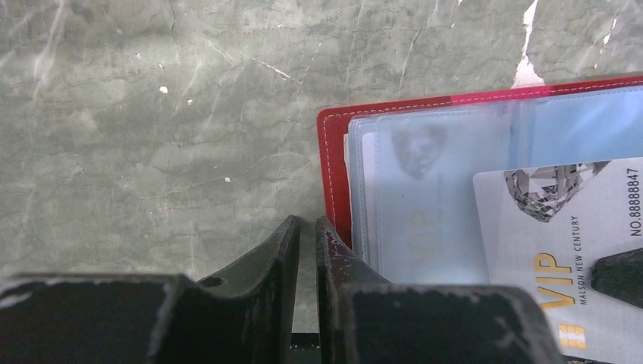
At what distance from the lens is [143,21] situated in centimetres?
12.6

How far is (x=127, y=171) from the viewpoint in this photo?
14.1 cm

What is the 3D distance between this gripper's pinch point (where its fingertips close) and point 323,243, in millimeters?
42

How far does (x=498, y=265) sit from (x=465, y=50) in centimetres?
9.3

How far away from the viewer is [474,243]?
14.7cm

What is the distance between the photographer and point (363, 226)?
0.145 metres

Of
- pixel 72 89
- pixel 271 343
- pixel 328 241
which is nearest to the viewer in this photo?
pixel 271 343

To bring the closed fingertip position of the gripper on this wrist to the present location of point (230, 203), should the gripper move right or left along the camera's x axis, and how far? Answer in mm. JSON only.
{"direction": "left", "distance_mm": 35}

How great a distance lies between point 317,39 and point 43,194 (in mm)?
136

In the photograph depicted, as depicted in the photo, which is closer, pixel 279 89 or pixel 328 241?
pixel 328 241

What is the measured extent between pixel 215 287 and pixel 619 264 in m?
0.134

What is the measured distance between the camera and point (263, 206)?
0.149m

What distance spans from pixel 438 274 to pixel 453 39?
0.104 meters

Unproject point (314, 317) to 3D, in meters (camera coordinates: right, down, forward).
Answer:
(-0.003, 0.068, 0.167)

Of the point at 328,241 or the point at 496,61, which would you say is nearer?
the point at 328,241

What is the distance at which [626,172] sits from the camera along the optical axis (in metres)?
0.107

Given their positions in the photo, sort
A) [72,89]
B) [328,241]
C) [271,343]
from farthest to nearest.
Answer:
[72,89] → [328,241] → [271,343]

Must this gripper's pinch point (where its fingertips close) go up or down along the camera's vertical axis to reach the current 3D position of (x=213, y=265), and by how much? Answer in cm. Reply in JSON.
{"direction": "down", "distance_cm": 2.2}

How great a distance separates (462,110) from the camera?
0.140 m

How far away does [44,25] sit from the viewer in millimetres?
124

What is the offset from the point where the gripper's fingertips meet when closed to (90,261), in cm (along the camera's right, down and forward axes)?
(-10.1, 1.9, 0.2)

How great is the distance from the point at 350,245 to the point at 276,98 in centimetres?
7.2

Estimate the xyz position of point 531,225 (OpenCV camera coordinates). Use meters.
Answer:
(0.083, 0.016, 0.128)

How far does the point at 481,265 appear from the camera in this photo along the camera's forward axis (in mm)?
149

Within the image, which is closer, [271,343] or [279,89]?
[271,343]

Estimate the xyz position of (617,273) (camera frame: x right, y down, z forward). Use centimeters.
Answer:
(10.4, 3.1, 11.4)

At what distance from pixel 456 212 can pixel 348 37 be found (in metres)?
0.088
